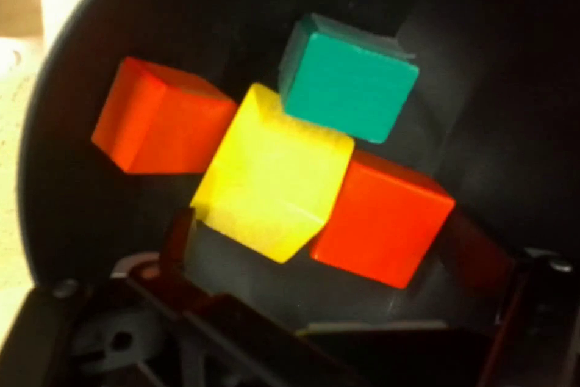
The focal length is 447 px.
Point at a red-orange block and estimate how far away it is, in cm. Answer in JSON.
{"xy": [384, 222], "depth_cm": 15.4}
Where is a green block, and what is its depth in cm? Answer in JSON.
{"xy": [351, 85], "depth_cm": 12.8}
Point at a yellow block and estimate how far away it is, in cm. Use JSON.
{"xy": [275, 179], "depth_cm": 14.6}
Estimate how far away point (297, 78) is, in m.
0.128
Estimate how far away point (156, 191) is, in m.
0.170
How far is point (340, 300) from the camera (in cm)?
19.6
